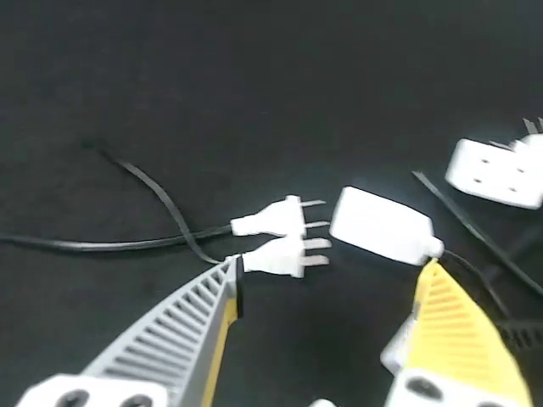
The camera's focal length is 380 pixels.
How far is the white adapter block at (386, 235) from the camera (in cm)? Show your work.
Physical span ≈ 3.2 cm
Endpoints: (379, 255), (399, 203)
Apparent span = √((399 - 379)² + (255 - 203)²) = 56 px
Depth = focal length × physical span / apparent span = 380 × 3.2 / 56 = 21.7 cm
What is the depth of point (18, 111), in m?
0.247
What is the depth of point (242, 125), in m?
0.256
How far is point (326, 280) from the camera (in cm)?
21.4
